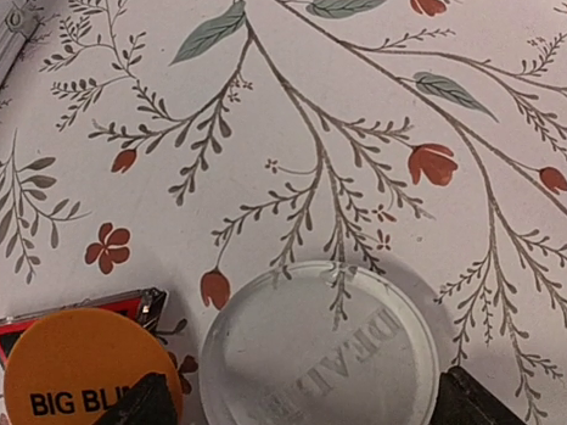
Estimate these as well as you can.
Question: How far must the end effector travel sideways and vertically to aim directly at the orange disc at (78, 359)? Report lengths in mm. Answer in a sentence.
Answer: Go 58 millimetres to the left and 7 millimetres up.

